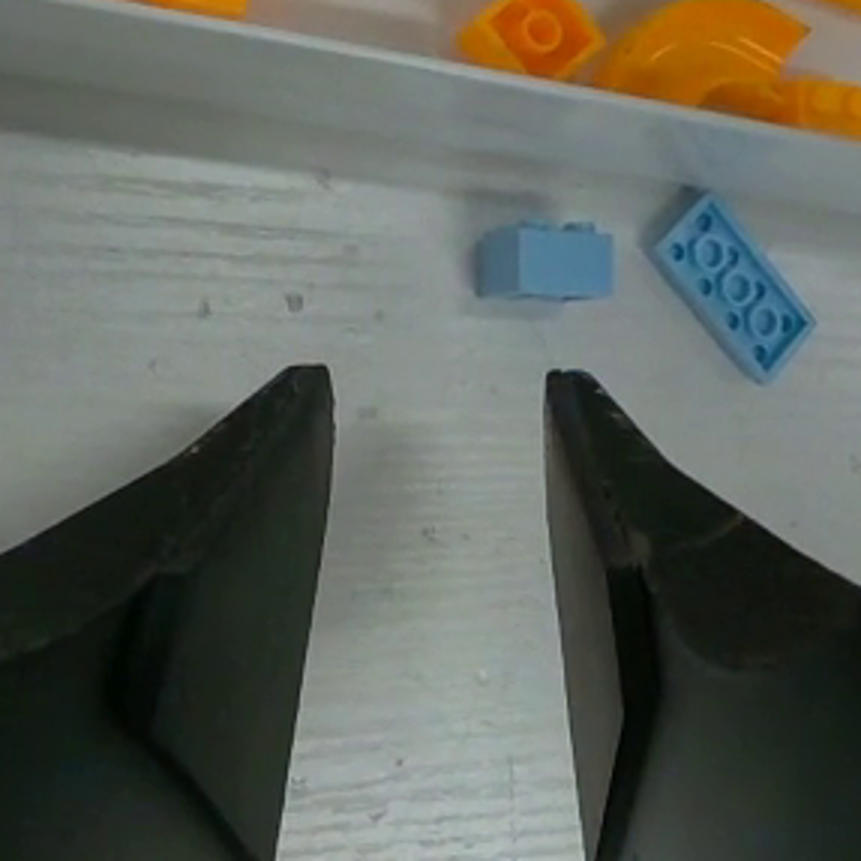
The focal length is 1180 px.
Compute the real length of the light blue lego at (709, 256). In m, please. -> 0.032 meters.
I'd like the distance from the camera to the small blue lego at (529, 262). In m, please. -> 0.175 meters.
